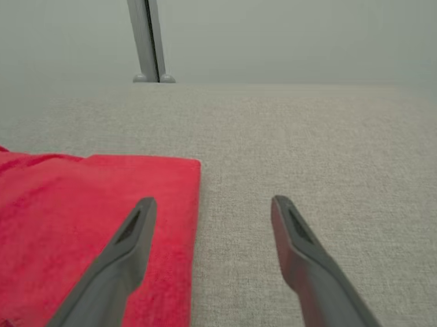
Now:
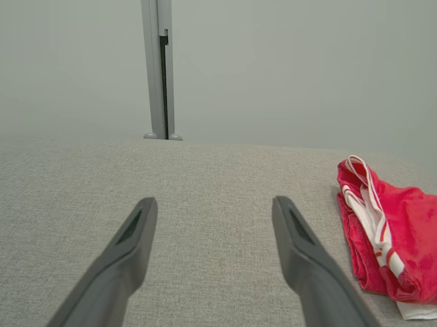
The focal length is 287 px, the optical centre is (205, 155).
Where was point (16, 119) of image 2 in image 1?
[1, 68]
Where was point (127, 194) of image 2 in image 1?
[82, 149]
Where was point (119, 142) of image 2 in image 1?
[87, 88]
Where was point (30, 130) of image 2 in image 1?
[18, 79]
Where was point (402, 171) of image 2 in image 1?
[411, 109]
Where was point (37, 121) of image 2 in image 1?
[22, 69]
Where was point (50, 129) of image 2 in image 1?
[36, 77]
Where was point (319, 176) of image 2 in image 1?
[309, 118]
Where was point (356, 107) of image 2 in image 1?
[370, 34]
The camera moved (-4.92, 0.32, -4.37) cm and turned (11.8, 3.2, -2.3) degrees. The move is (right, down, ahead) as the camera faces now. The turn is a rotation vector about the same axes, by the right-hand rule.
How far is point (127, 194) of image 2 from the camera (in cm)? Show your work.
Match in image 1: (82, 149)
Lens distortion: small
With the camera's turn undone = (82, 149) rotated by (-11.8, -3.2, 2.3) degrees = (60, 204)
Disparity in x = 60 - 127 = -67 px
Pixels from centre = 60 - 205 = -145 px
Depth = (focal length * move right - pixels from centre * move ahead) / disparity = (287 * (-4.92) - (-145) * (-4.37)) / (-67) = (-1412.04 - 633.65) / (-67) = -2045.69 / (-67) = 30.5 cm
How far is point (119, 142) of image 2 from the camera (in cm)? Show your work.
Match in image 1: (87, 88)
Lens distortion: small
With the camera's turn undone = (87, 88) rotated by (-11.8, -3.2, 2.3) degrees = (73, 142)
Disparity in x = 73 - 119 = -46 px
Pixels from centre = 73 - 205 = -132 px
Depth = (focal length * move right - pixels from centre * move ahead) / disparity = (287 * (-4.92) - (-132) * (-4.37)) / (-46) = (-1412.04 - 576.84) / (-46) = -1988.88 / (-46) = 43.2 cm
